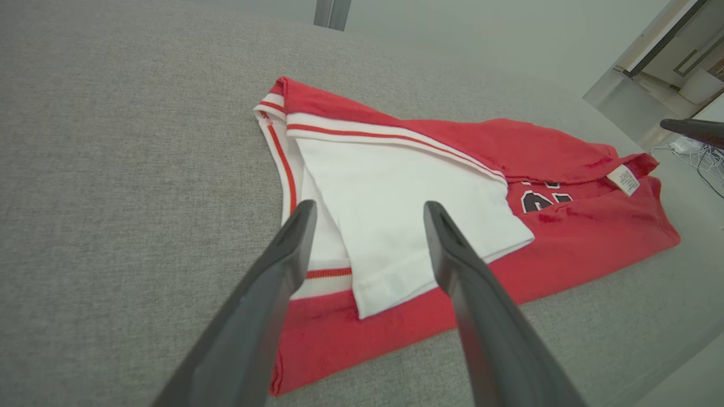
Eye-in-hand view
### Tell me the distance from the camera to point [188, 301].
0.127m.

### Distance from camera: which is greater, the jersey @ [577, 243] or point [477, 96]?
Point [477, 96].

### Along the camera's depth axis, how much farther is point [511, 76] than point [429, 296]?
0.318m.

### Depth of point [234, 346] from the viewer?
0.058m.

